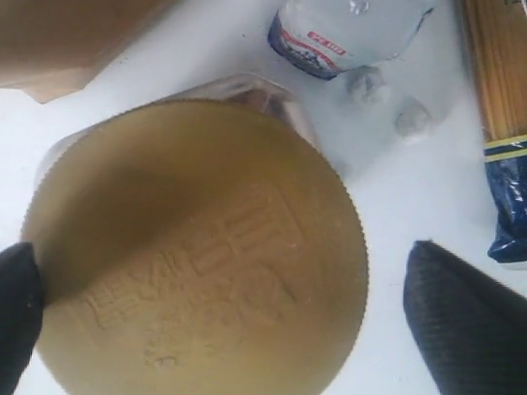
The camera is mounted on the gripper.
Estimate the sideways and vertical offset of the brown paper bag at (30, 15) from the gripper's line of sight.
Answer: You'd go 6.1 cm to the left and 5.8 cm up.
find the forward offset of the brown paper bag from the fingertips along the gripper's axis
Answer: 5.8 cm more.
